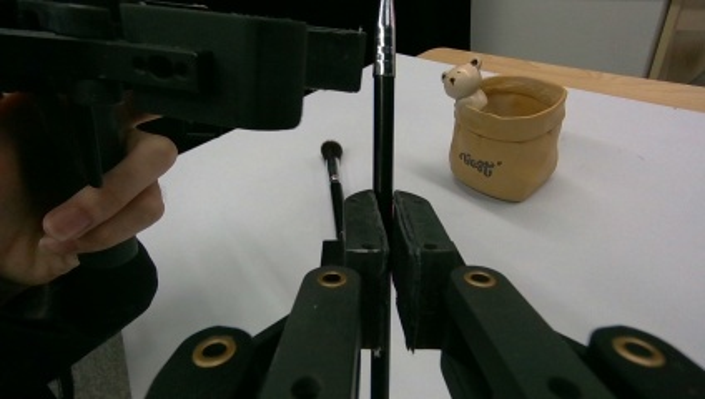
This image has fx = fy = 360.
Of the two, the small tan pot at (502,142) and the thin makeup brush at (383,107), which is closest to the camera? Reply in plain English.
Checking the small tan pot at (502,142) against the thin makeup brush at (383,107), the one with less depth is the thin makeup brush.

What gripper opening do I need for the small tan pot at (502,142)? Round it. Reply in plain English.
The small tan pot at (502,142) measures 8 cm across.

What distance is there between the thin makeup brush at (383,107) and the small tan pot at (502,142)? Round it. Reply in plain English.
The thin makeup brush at (383,107) and the small tan pot at (502,142) are 20 cm apart.

